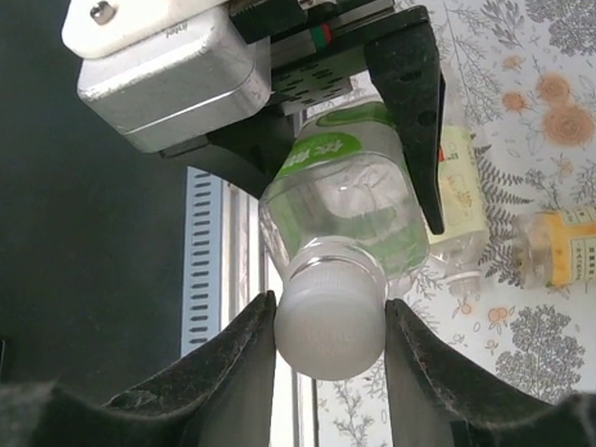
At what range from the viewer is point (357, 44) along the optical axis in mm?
162

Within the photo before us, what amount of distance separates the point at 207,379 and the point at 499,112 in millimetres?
472

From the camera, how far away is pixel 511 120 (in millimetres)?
478

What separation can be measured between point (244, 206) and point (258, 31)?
413 mm

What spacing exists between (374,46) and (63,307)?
497 mm

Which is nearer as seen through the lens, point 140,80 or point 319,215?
point 140,80

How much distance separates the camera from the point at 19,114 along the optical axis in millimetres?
661

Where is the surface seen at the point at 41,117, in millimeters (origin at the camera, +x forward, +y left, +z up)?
(650, 314, 130)

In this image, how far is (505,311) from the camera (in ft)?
1.39

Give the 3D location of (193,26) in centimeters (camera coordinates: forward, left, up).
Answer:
(11.6, 2.3, 4.4)

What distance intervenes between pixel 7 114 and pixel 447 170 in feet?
1.83

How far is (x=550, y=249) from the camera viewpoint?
371 millimetres

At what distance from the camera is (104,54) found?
0.12 meters

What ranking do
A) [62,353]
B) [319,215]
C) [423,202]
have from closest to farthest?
[319,215]
[423,202]
[62,353]

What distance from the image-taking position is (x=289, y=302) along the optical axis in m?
0.14

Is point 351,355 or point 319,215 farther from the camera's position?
point 319,215

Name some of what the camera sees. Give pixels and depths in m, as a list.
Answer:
- white cap [329,337]: 0.137 m
- pale bottle [463,188]: 0.412 m

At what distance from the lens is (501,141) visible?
474 millimetres
